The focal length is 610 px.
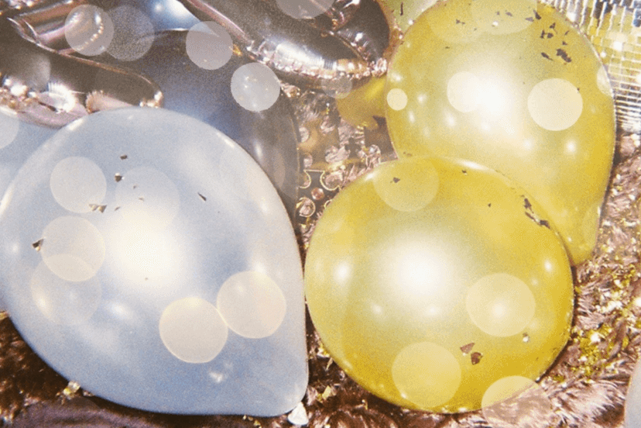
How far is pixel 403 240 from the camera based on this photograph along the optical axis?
0.64 meters

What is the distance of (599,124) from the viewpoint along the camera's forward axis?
2.63 ft

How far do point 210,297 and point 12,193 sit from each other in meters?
0.27

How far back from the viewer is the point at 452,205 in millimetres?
643

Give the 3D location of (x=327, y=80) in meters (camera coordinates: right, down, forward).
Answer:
(0.01, -0.21, 0.92)

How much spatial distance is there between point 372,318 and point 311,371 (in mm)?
263

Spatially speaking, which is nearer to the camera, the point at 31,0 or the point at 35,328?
the point at 35,328

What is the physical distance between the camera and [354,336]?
676 mm

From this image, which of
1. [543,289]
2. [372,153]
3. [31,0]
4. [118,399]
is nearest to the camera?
[543,289]

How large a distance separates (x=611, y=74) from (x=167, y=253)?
73 centimetres

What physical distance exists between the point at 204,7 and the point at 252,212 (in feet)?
1.20

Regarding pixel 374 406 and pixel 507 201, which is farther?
pixel 374 406

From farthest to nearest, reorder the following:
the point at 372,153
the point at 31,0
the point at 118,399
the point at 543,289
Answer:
the point at 372,153 > the point at 31,0 > the point at 118,399 > the point at 543,289

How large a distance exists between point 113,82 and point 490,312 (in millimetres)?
607

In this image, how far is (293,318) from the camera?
0.75m

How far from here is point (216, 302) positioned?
2.22 feet

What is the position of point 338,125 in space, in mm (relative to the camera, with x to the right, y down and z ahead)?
(42, -181, 1222)

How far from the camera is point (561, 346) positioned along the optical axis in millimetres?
712

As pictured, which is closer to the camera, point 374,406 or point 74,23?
point 374,406

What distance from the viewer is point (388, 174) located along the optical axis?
0.70m

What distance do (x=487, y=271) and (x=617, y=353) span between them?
349mm

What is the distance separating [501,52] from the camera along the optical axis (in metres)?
0.77

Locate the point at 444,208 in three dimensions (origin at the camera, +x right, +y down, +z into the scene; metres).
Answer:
(0.14, -0.01, 0.64)
